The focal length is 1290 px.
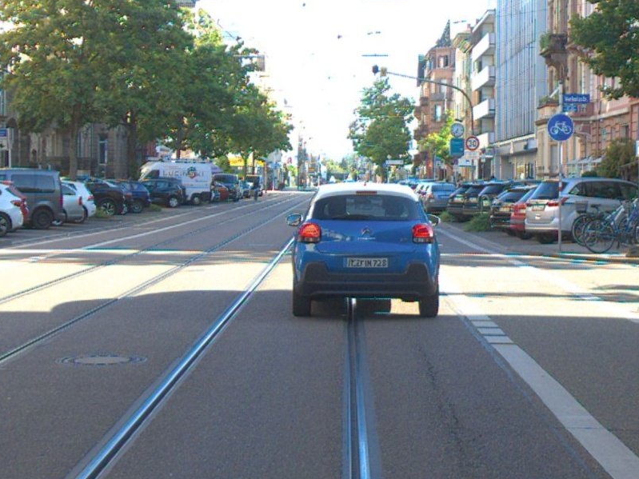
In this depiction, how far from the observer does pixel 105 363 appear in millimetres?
11153

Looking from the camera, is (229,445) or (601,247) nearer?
(229,445)

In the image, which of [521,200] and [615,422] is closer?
[615,422]

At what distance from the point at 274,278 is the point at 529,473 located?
13581 millimetres

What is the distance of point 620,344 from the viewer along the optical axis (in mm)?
12433

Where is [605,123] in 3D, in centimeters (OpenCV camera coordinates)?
(1417, -547, 6320)

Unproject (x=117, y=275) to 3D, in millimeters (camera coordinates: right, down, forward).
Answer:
(-3218, 542, 20822)

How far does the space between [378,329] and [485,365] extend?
2.78 metres

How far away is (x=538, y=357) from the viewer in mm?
11330

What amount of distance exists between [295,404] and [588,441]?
7.23ft

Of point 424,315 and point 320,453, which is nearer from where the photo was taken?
point 320,453

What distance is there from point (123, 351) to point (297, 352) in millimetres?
1562

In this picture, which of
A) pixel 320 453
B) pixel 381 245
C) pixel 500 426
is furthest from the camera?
pixel 381 245

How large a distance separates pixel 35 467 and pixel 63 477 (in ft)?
0.98

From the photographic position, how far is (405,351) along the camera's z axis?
11706mm

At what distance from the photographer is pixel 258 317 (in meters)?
14.7

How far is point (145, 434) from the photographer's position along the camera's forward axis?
8.19 m

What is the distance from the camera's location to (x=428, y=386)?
9.70 m

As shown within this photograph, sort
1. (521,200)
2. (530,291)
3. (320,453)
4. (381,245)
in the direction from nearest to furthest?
(320,453) < (381,245) < (530,291) < (521,200)

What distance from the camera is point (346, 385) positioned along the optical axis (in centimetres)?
996

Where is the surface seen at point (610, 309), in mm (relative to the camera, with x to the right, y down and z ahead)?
(3637, 837, 16012)

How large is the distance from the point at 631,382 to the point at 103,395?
159 inches

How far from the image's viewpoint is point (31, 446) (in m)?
7.61
